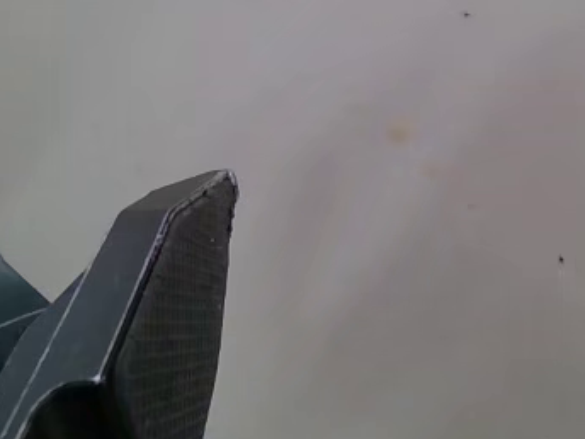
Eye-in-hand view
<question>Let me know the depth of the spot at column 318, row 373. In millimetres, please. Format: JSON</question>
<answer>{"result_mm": 122}</answer>
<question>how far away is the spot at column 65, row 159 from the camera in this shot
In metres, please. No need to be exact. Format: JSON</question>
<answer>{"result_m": 0.17}</answer>
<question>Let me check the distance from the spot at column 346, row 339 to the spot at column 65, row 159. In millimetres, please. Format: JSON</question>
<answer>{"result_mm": 87}</answer>
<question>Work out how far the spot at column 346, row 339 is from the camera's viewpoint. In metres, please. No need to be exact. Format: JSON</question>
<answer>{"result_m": 0.12}</answer>
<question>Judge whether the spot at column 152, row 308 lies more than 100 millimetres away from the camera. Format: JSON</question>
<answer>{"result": false}</answer>
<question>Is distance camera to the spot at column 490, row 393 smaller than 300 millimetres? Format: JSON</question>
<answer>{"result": true}</answer>
